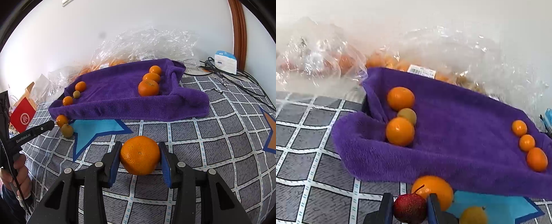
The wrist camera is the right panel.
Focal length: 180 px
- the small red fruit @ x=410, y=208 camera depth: 97 millimeters
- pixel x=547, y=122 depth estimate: 483 millimeters
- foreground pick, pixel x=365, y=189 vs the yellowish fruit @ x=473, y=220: The yellowish fruit @ x=473, y=220
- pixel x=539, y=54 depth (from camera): 449 millimeters
